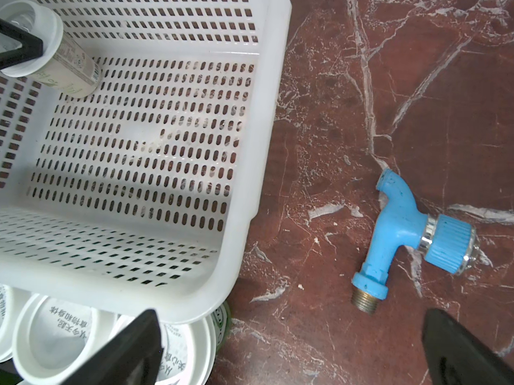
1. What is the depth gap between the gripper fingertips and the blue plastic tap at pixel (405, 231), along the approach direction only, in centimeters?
11.2 cm.
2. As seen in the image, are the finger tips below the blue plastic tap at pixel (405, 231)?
Yes.
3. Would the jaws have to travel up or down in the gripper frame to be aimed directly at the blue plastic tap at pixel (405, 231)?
Down.
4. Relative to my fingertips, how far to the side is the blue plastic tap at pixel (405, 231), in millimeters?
Right 89 mm.
